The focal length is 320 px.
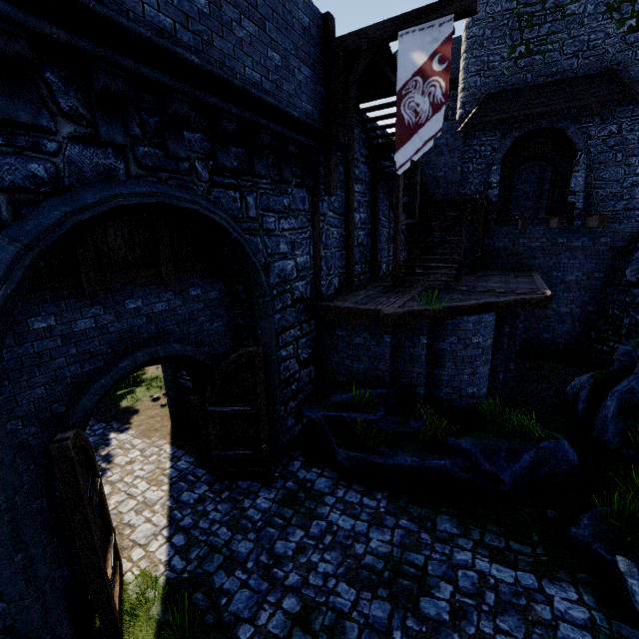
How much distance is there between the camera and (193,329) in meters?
7.03

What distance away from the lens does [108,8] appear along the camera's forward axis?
3736 millimetres

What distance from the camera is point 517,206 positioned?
65.0 feet

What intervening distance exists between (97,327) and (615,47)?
19.8 metres

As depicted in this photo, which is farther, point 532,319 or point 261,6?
point 532,319

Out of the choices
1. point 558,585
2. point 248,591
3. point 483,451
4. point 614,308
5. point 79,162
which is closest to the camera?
point 79,162

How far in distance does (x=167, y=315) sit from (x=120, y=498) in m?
4.80

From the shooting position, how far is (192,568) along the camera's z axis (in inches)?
234

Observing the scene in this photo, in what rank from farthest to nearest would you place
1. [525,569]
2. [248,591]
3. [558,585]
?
[248,591] → [525,569] → [558,585]

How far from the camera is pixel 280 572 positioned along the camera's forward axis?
5.75m

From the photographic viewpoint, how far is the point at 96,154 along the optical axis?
4.21 m

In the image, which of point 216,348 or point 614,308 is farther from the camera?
point 614,308

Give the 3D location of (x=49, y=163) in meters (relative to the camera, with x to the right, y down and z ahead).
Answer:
(-3.21, -1.85, 3.79)

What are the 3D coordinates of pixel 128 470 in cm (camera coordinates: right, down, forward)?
(-509, 403, 851)

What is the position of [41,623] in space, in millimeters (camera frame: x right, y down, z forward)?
(-3491, 3817, 4012)

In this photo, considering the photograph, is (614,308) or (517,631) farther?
(614,308)

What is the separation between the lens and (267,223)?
289 inches

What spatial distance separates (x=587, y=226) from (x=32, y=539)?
18.0 m

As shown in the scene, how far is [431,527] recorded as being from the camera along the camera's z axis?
6.20m

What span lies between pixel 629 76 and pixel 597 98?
4.79 feet

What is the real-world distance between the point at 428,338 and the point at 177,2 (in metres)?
8.34

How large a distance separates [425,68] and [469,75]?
11097 mm

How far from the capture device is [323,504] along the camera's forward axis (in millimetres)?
7082
